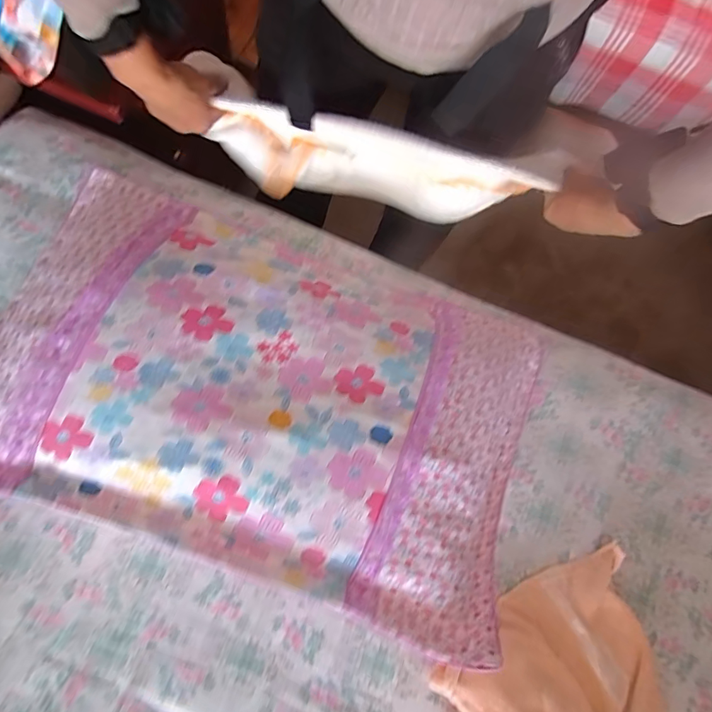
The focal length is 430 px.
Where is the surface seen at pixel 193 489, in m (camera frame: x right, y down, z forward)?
(-0.177, 0.144, 0.454)

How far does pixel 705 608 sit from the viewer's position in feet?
1.856

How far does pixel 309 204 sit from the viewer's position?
85.3 cm

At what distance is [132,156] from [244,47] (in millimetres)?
537

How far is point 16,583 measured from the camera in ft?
1.602

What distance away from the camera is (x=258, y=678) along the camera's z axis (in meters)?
0.485

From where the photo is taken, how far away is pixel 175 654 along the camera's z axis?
0.484 m

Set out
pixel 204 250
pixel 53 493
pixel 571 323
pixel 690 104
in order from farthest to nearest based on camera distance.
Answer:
pixel 571 323, pixel 690 104, pixel 204 250, pixel 53 493

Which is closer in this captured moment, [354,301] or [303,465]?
[303,465]

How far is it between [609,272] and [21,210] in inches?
58.04

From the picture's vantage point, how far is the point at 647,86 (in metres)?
1.072

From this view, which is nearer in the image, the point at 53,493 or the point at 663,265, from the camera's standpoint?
the point at 53,493

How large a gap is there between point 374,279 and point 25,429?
0.475 meters

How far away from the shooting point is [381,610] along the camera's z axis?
44.3 centimetres

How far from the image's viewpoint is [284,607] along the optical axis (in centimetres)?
51.6

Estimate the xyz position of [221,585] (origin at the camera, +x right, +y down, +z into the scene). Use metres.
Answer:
(-0.168, 0.282, 0.514)

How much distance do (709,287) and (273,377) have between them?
5.211 ft

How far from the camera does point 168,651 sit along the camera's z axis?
1.590ft

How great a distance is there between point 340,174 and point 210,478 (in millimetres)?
486

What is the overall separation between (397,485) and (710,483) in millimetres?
473

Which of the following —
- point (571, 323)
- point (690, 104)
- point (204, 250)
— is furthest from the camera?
point (571, 323)

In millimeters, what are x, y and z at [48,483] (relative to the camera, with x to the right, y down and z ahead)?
(-343, 142, 464)

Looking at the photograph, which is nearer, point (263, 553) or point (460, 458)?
point (263, 553)
